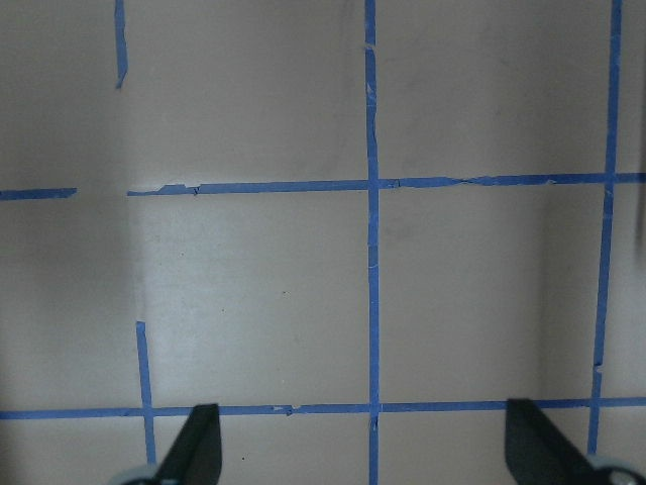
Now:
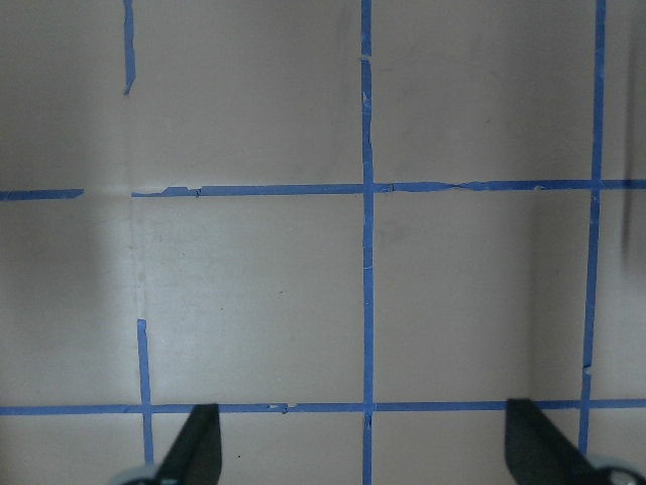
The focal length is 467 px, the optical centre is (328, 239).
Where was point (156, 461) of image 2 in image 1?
[158, 462]
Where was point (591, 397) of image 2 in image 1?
[602, 396]
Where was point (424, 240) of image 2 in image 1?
[431, 238]
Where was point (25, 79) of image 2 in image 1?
[13, 73]
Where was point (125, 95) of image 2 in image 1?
[117, 89]
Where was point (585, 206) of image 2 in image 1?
[599, 200]
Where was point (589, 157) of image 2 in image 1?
[603, 149]
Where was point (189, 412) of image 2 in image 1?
[189, 413]
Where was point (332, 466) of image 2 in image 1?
[338, 467]
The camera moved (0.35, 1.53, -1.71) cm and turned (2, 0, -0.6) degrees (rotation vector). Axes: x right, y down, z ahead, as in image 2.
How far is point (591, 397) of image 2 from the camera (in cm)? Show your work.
Same point in image 1: (602, 396)
Lens distortion: small
With the camera's turn undone = (602, 396) rotated by (-2, 0, 0.6) degrees = (604, 417)
Parallax in y = 417 - 397 = 20 px
Pixels from centre = 417 - 239 = 178 px
Depth = (focal length × move down - pixels from centre × move ahead) / parallax = (467 × 1.53 - 178 × (-1.71)) / 20 = (714.51 - (-304.38)) / 20 = 1018.89 / 20 = 50.9 cm
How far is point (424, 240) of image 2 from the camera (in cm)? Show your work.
Same point in image 1: (431, 238)
Lens distortion: small
With the camera's turn undone = (431, 238) rotated by (-2, 0, 0.6) degrees = (431, 255)
Parallax in y = 255 - 240 = 15 px
Pixels from centre = 255 - 239 = 16 px
Depth = (focal length × move down - pixels from centre × move ahead) / parallax = (467 × 1.53 - 16 × (-1.71)) / 15 = (714.51 - (-27.36)) / 15 = 741.87 / 15 = 49.5 cm
